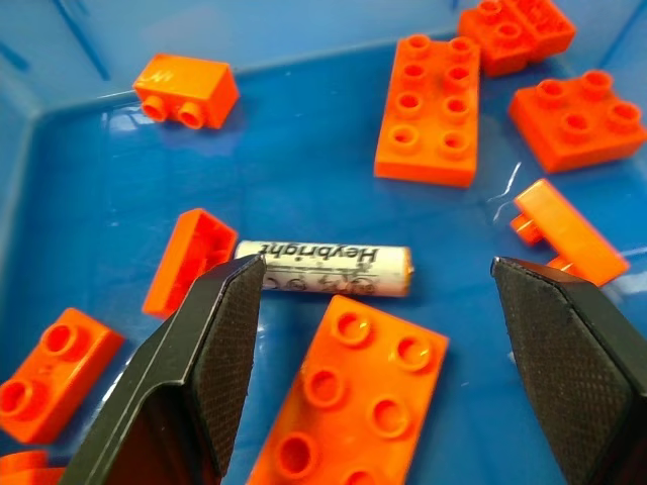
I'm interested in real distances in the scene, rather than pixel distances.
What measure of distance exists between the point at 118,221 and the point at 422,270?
0.103m

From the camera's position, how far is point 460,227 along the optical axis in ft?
0.410

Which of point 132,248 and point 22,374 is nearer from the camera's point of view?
point 22,374

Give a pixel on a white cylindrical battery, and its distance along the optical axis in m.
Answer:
[325,267], 0.109 m

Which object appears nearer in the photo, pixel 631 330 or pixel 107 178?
pixel 631 330

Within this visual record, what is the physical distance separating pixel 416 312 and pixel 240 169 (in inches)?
3.16

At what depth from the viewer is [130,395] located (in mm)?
55

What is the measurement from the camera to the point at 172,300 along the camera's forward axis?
10.8 cm

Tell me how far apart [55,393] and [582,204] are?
0.160 meters

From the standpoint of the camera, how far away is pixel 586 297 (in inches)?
2.74

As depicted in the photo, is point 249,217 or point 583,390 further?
point 249,217

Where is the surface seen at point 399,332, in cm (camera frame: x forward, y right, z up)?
(9.9, 2.0, -2.2)

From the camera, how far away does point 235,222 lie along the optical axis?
5.27 inches

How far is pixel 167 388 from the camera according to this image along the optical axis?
0.056 m

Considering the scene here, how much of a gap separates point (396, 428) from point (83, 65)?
0.174 metres

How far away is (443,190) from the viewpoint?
13.2 centimetres

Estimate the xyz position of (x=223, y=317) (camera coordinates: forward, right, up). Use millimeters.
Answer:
(69, -16, -13)

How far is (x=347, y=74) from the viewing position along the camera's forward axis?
0.541 feet
